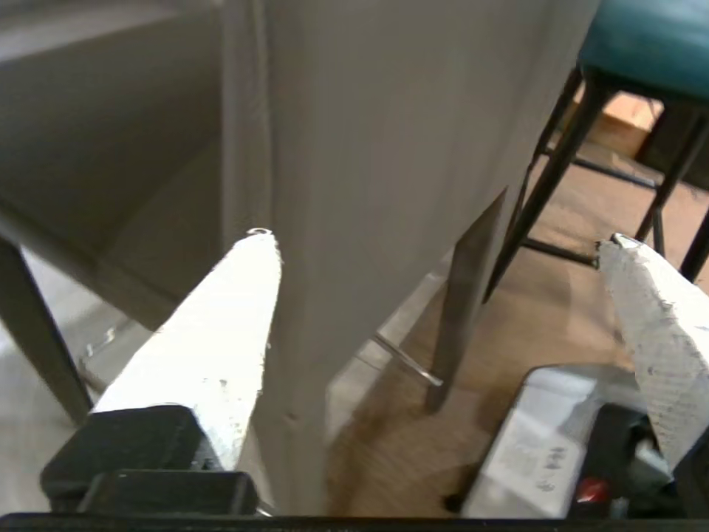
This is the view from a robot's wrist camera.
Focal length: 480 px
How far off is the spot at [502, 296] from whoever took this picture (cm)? roughly 106.9 cm
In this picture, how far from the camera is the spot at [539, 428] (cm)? roughly 62.0 cm
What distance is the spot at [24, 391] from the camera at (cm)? roughly 82.7 cm
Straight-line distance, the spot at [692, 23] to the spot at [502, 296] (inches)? roughly 24.5 in
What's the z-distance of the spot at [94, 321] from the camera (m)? roughly 0.932 m
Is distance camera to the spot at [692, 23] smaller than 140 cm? yes
